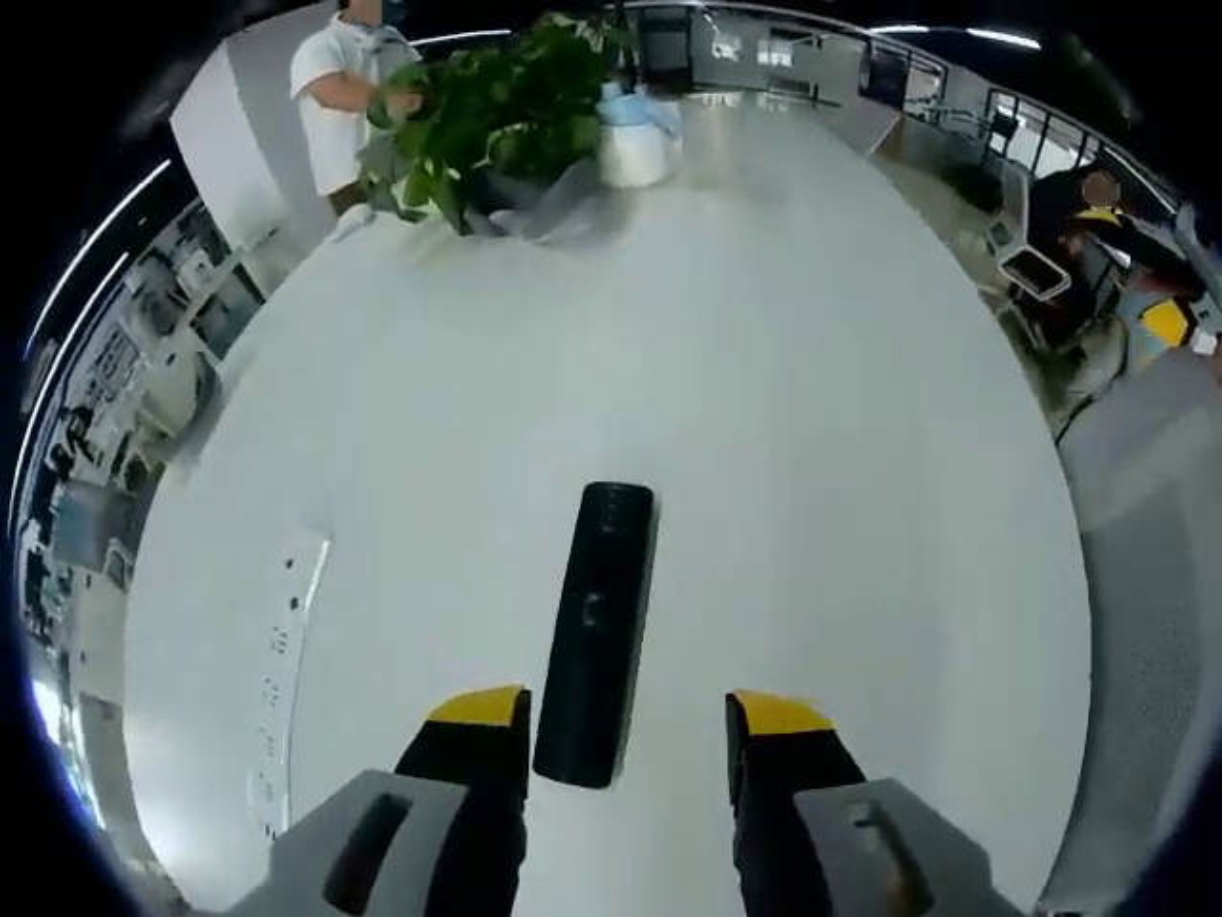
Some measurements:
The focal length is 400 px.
Would you mind estimating how wide the long black remote control at pixel (x=608, y=558) is in inches? Answer in JSON.
Answer: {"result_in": 1.5}
